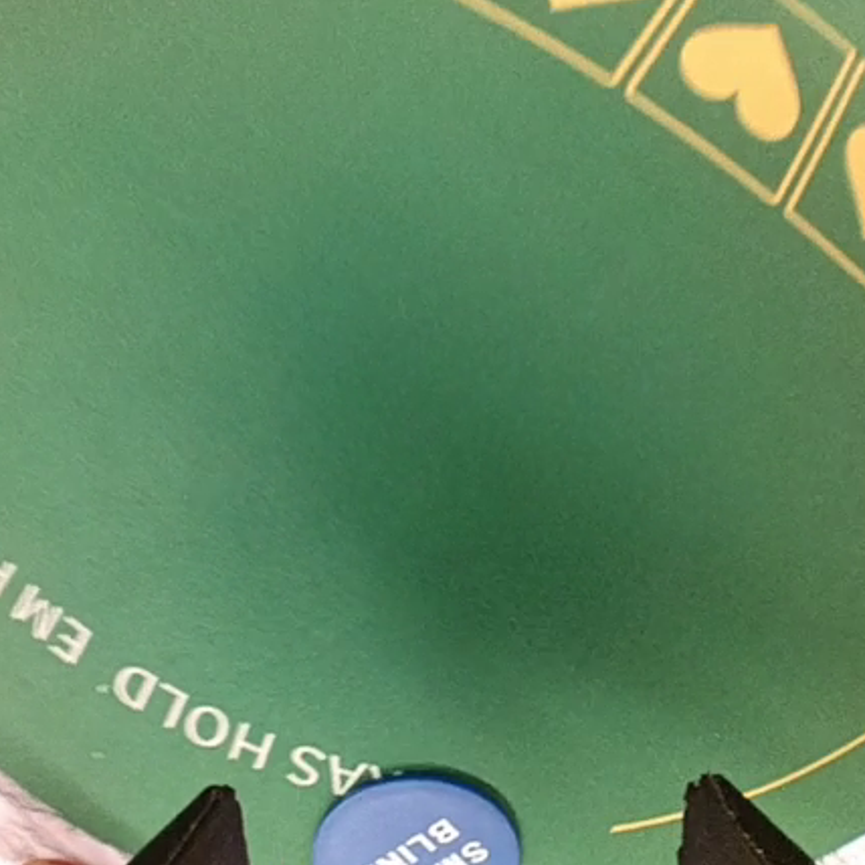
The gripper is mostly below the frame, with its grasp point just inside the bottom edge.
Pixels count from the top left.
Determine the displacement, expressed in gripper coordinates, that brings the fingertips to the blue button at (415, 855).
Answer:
0.4 inches left, 2.2 inches down and 1.2 inches forward
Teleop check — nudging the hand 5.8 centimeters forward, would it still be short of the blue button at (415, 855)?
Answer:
no
